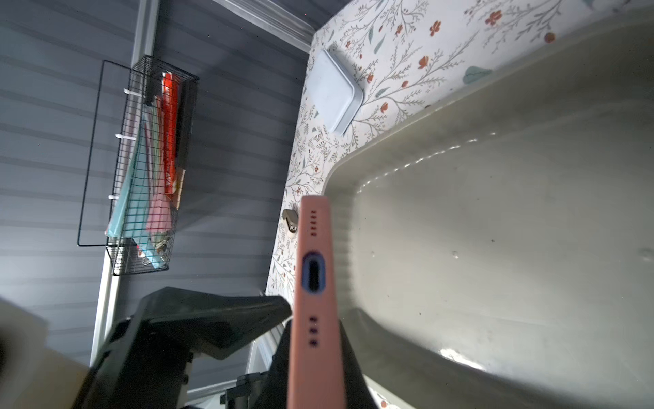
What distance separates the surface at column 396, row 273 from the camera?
about 11.9 inches
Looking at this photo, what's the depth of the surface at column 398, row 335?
about 11.4 inches
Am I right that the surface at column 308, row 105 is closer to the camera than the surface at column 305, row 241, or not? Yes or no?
no
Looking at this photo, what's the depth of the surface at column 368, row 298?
about 13.3 inches
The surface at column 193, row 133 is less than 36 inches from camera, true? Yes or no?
yes
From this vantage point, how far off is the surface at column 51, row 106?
about 17.5 inches
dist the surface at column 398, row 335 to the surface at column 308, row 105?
about 20.7 inches
